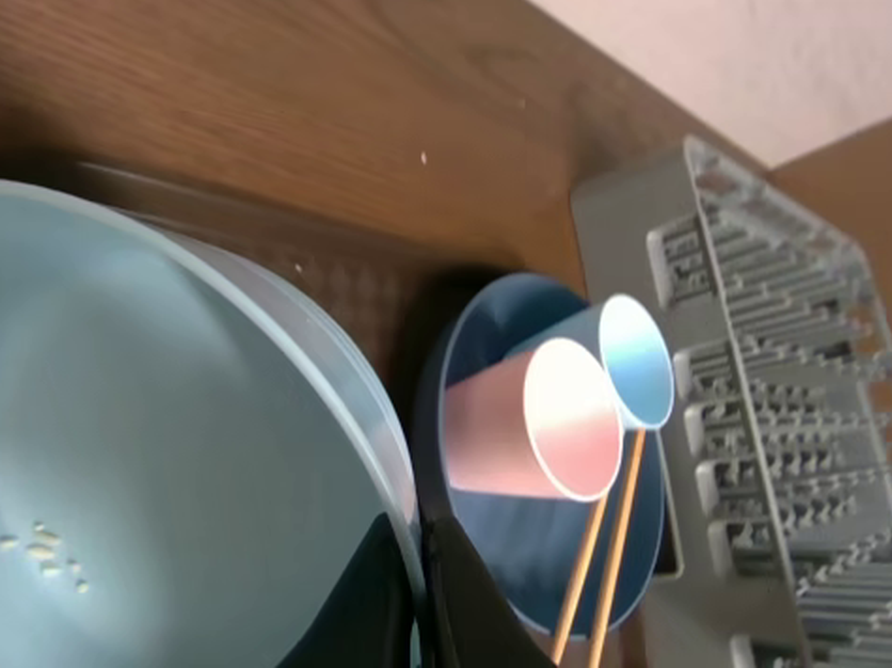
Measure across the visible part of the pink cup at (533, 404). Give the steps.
True span ≈ 6.8 cm
Opposite edges: (533, 350), (533, 495)
Span in pixels = 495 - 350 = 145 px
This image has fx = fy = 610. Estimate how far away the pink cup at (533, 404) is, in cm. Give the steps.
Distance from the camera = focal length × true span / span in pixels = 610 × 6.8 / 145 = 28.6 cm
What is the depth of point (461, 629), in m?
0.061
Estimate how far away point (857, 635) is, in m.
0.555
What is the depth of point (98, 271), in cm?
12.0
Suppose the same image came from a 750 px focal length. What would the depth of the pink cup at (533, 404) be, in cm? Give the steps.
Distance from the camera = focal length × true span / span in pixels = 750 × 6.8 / 145 = 35.2 cm
